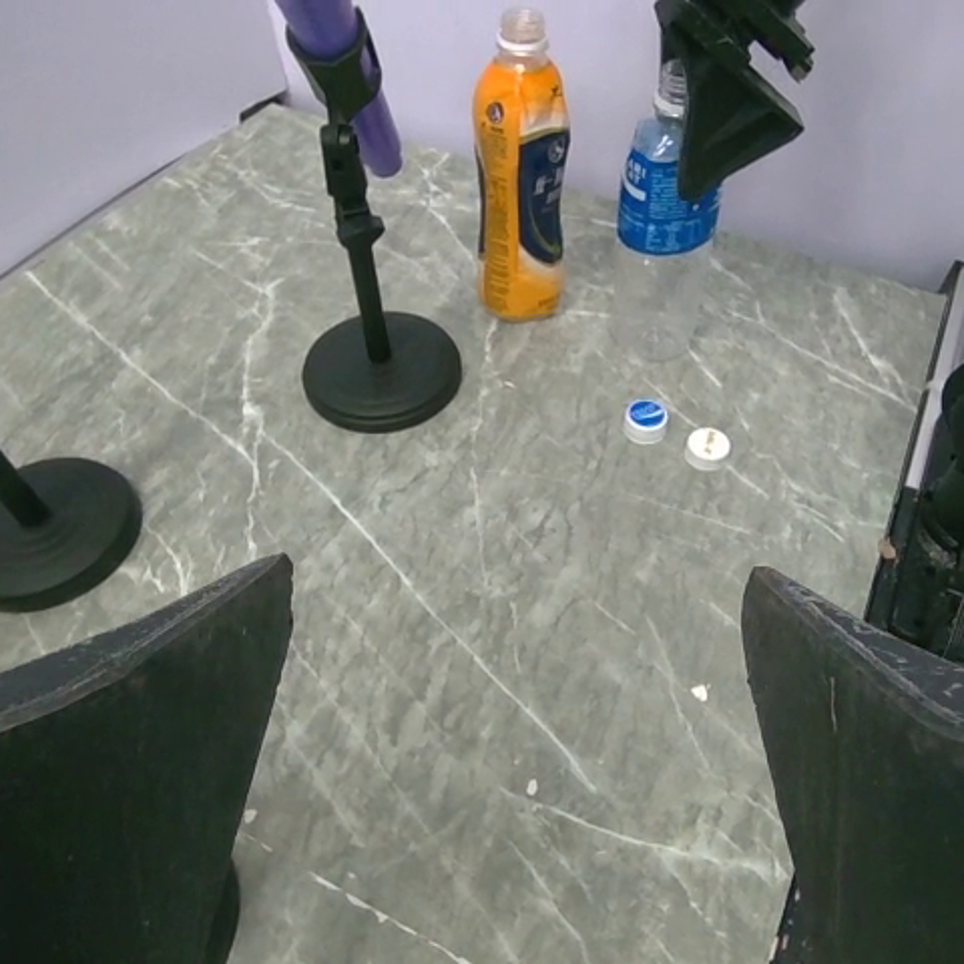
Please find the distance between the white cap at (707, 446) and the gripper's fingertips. 40.3 cm
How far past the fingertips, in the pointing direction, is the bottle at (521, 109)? 41.1 cm
